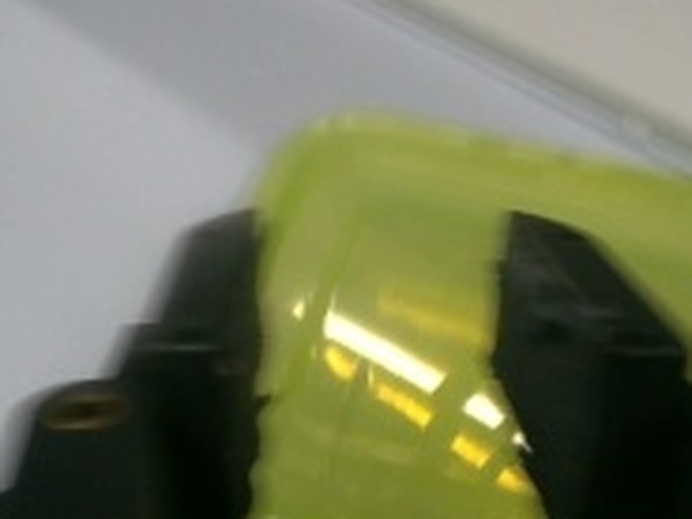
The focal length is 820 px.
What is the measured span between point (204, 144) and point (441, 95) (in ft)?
0.28

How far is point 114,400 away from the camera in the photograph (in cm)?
6.9

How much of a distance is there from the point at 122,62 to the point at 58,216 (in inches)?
2.98

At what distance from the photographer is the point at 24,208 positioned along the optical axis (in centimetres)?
25.3

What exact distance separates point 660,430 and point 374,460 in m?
0.13

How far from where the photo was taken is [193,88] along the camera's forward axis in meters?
0.29

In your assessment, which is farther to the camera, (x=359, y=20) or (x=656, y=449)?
(x=359, y=20)

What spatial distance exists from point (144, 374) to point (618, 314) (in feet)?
0.14

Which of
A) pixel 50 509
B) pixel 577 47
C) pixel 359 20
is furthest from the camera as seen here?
pixel 359 20

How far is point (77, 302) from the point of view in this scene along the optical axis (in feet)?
0.76

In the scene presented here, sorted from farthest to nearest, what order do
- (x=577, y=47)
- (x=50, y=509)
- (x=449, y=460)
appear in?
(x=577, y=47) → (x=449, y=460) → (x=50, y=509)

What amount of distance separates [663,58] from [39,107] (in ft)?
0.70

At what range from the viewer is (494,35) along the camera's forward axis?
0.28m

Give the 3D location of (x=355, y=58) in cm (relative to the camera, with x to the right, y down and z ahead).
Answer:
(0.3, -7.4, 29.9)

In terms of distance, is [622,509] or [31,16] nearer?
[622,509]

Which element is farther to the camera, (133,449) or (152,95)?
(152,95)

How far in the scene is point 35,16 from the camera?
314 millimetres

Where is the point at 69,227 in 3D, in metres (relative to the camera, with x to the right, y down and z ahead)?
(-0.086, -0.010, 0.248)

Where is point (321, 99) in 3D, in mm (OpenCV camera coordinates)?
(-9, -56, 285)

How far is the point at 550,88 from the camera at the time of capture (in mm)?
283

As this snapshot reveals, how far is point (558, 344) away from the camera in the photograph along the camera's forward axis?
81 millimetres

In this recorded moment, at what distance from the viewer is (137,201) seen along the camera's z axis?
255 millimetres
